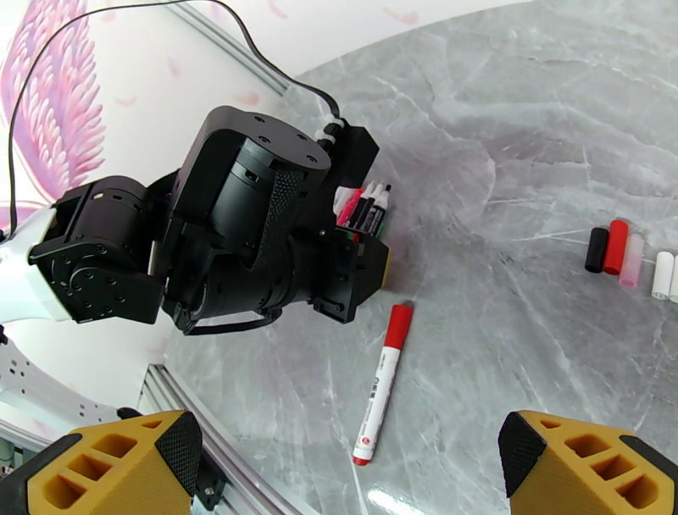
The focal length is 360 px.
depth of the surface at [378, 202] Looks like 38.9 centimetres.
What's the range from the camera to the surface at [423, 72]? 45.4 centimetres from the camera.
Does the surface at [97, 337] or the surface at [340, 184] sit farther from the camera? The surface at [97, 337] is deeper.
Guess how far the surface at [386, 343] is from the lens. That's 30.0 centimetres.
